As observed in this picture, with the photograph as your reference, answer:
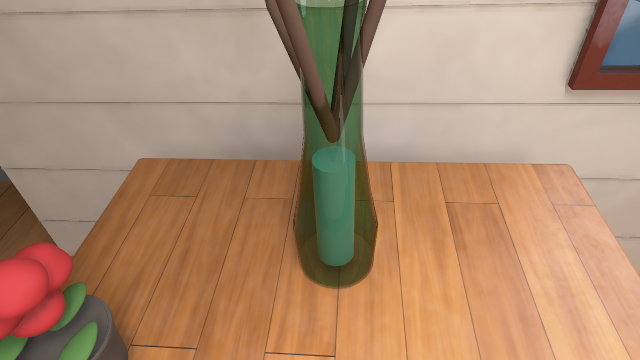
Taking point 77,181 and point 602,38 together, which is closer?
point 602,38

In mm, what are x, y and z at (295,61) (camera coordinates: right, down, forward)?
(-44, -212, 725)

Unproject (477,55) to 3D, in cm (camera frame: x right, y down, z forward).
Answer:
(54.9, -43.4, 141.4)

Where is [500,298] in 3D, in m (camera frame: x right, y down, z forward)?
(0.391, 0.256, 0.878)

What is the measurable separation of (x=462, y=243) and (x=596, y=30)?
846mm

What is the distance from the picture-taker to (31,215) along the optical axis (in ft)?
8.726

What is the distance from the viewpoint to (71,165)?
190.6 cm

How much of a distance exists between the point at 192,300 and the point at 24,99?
1.360 m

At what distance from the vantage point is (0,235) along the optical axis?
2.534 meters

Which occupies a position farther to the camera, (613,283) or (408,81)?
(408,81)

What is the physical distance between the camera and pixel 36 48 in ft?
5.006

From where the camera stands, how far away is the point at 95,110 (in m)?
1.690

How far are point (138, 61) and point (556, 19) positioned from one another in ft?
4.817

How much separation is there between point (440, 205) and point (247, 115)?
2.930ft

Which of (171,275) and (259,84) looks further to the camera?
(259,84)

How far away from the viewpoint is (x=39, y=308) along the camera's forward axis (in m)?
0.626

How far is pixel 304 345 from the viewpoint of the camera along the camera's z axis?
81.6 centimetres

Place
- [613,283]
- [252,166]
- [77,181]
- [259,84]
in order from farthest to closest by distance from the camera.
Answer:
[77,181] > [259,84] > [252,166] > [613,283]

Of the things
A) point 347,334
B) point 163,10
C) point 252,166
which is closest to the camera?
point 347,334

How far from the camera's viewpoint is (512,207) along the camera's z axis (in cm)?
108.2

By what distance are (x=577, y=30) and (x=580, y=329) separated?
39.33 inches

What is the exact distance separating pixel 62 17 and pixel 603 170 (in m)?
2.178

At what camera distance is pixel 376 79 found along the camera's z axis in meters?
1.502
